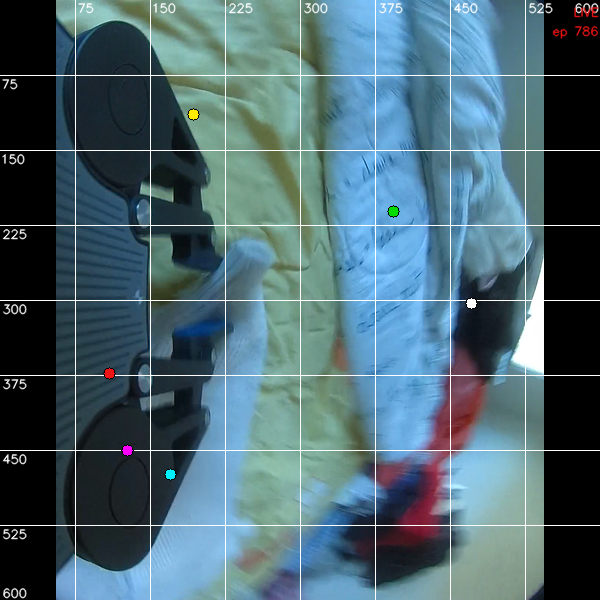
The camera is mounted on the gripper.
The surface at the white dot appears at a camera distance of 24.1 inches.
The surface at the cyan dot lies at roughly 2.4 inches from the camera.
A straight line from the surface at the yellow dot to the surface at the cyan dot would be 6.9 inches long.
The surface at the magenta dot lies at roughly 1.9 inches from the camera.
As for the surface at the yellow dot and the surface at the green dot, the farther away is the surface at the green dot.
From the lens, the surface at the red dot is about 1.9 inches away.
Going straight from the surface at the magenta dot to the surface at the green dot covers 10.9 inches.
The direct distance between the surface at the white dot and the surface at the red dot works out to 29.4 inches.
